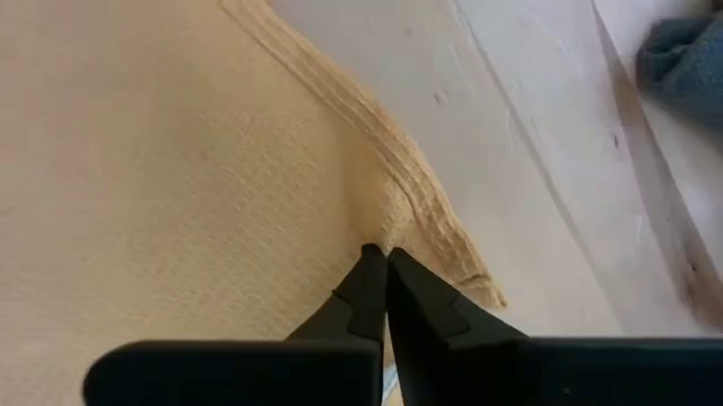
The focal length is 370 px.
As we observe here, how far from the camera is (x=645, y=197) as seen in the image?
0.152 metres

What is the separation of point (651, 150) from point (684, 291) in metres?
0.067

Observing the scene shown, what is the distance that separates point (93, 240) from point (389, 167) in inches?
4.13

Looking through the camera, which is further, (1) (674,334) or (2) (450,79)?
(1) (674,334)

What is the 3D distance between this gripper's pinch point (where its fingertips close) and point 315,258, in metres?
0.038

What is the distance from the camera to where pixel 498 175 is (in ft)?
0.465

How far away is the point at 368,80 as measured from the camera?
13.0 cm

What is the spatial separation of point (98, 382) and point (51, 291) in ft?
0.402

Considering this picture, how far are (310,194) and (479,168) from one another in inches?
2.56

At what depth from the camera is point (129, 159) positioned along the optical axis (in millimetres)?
122

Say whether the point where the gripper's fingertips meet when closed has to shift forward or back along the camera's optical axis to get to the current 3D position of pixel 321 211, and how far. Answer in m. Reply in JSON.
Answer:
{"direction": "forward", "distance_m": 0.024}

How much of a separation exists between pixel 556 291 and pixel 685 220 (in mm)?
65

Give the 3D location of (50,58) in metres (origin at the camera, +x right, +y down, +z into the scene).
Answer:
(-0.097, -0.046, 0.114)

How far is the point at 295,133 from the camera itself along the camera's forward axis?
0.421ft

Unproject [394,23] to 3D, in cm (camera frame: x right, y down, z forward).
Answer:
(1.2, -6.3, 12.8)

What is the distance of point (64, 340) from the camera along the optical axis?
0.128m

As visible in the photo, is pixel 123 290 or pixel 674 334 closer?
pixel 123 290

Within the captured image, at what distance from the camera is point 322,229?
13.4 centimetres

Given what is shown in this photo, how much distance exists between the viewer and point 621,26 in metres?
0.140

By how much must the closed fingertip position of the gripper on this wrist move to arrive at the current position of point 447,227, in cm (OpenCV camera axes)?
(2.2, -1.0, 2.8)

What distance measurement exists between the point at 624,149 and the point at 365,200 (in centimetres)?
10.9

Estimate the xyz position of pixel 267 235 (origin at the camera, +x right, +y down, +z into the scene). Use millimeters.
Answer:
(-33, 11, 132)

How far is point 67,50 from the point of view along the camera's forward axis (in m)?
0.115

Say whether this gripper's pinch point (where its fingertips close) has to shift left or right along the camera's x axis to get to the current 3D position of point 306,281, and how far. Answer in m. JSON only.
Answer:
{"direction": "left", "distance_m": 0.030}

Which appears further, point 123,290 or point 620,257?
point 620,257
